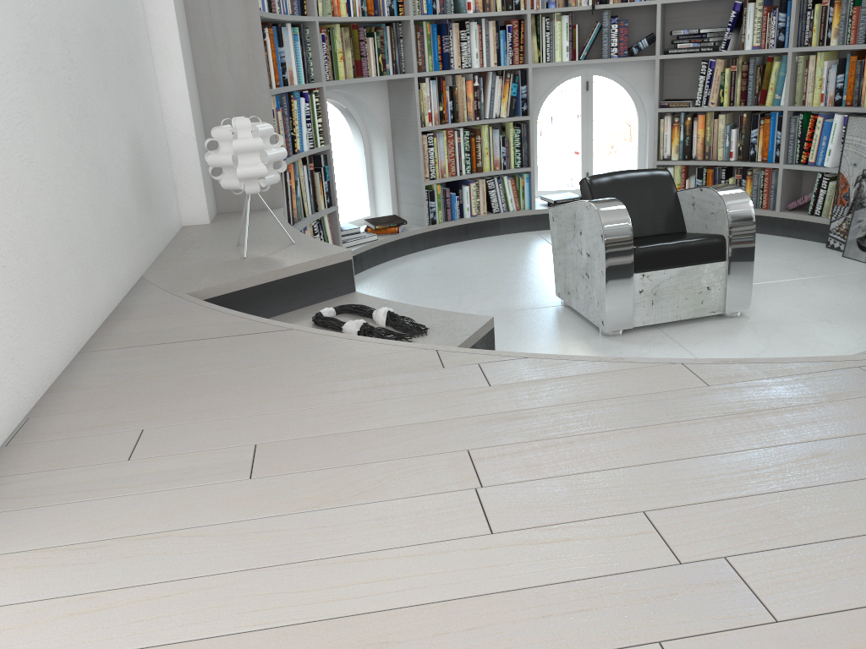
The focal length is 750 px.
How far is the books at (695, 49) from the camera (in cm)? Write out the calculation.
Opposite edges: (664, 51), (719, 48)
Physical size: about 41.0 cm
Size in the image = sqrt((719 - 664)^2 + (51 - 48)^2) = 55 px
Depth = focal length * physical size / size in the image = 750 * 41.0 / 55 = 559.1 cm
